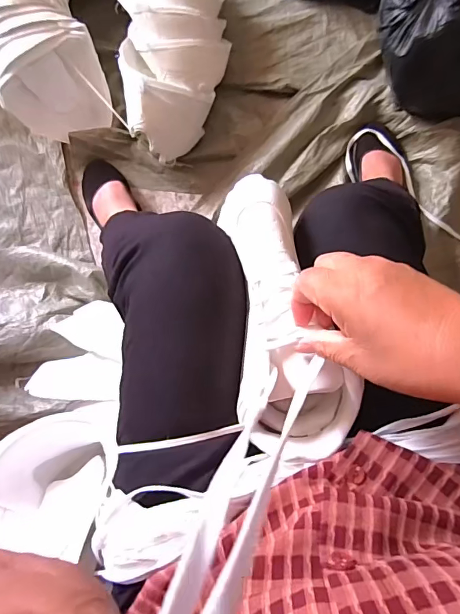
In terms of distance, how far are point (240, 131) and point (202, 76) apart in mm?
124

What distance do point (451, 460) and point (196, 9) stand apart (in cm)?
81.3

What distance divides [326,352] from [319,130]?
65.2cm

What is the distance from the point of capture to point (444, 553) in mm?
240

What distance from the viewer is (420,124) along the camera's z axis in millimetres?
792

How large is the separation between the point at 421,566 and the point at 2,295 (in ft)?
2.706

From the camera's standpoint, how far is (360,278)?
26.3 centimetres

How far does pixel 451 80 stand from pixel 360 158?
0.192 meters

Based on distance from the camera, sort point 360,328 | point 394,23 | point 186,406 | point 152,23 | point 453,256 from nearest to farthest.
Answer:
point 360,328, point 186,406, point 394,23, point 152,23, point 453,256

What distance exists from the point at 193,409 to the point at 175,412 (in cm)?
1.7

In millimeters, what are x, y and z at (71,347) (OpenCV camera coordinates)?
(-269, 65, 737)

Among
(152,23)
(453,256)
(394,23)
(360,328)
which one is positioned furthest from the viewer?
(453,256)

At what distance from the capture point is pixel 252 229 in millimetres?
361

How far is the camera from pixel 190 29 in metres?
0.743

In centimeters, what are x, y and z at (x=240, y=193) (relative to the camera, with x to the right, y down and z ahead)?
(1.0, -10.6, 39.2)

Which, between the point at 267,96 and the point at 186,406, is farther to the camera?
the point at 267,96

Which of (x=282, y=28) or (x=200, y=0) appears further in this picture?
(x=282, y=28)

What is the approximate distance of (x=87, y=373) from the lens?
701 millimetres

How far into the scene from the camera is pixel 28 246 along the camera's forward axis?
83.6 centimetres

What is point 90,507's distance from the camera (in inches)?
19.71

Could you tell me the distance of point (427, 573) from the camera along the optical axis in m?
0.218

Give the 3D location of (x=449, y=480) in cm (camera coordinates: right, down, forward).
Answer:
(16.3, 12.7, 32.5)
